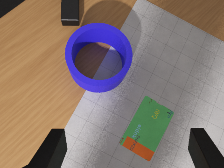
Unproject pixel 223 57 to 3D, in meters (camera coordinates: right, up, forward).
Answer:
(0.198, 0.047, 0.362)

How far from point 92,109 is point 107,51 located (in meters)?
0.10

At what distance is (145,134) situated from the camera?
0.32 metres

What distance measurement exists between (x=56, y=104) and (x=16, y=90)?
6.2 cm

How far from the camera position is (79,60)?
340 millimetres

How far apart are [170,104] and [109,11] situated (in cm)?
19.0

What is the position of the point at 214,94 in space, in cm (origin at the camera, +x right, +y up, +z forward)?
(17.2, -1.7, 34.5)

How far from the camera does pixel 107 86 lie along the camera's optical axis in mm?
290

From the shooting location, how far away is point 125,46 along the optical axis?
0.980ft

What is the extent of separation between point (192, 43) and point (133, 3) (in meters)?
0.13

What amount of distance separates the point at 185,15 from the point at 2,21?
30.9 cm

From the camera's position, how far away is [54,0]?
0.36 metres

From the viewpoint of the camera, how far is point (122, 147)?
0.31 metres

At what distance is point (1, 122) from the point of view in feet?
1.02

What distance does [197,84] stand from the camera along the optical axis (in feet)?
1.14

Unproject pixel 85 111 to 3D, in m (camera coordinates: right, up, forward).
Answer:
(-0.041, -0.041, 0.322)

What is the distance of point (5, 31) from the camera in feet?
1.12
